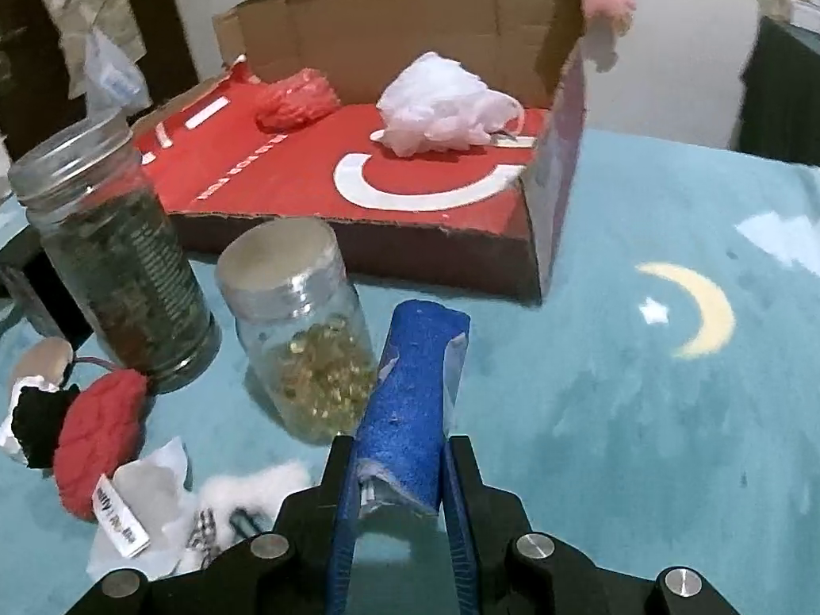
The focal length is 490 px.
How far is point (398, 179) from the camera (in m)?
0.327
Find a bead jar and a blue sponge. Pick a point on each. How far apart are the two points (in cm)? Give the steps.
Bead jar: at (284, 284), depth ≈ 13.7 cm
Blue sponge: at (421, 363), depth ≈ 12.6 cm
Difference in the image plane ≈ 4.4 cm
Depth difference = 13.7 − 12.6 = 1.1 cm
Distance = √(difference in the image plane² + depth difference²) = √(4.4² + 1.1²) = 4.5 cm
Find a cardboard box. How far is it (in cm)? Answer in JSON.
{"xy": [218, 173], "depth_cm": 40.1}
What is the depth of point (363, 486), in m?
0.111
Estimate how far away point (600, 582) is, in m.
0.063
